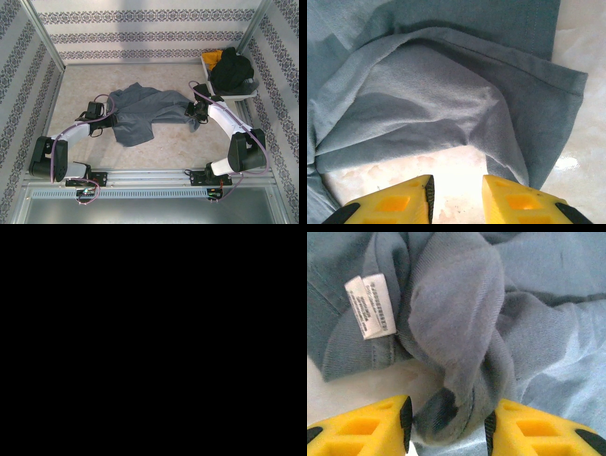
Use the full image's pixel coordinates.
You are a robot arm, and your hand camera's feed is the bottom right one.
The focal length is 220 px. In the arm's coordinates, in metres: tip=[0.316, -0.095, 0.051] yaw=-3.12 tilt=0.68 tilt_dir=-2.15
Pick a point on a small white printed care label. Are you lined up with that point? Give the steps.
Small white printed care label: pixel (371, 304)
Spot straight below the gripper: (448, 406)
Error right in the image ≈ -0.032 m
Error up in the image ≈ 0.044 m
Image right, in the arm's axes = (cos(yaw), sin(yaw)) = (cos(-3.12), sin(-3.12)) = (-1.000, -0.022)
Image up, in the arm's axes = (-sin(yaw), cos(yaw)) = (0.022, -1.000)
Move = error right × image right + error up × image up = -0.032 × (-1.000, -0.022) + 0.044 × (0.022, -1.000) = (0.033, -0.043) m
Goal = tip + move = (0.316, -0.095) + (0.033, -0.043) = (0.349, -0.138) m
Distance to move = √(0.033² + (-0.043)²) = 0.054 m
Lined up (within 0.02 m)? 0.054 ≥ 0.02, so no
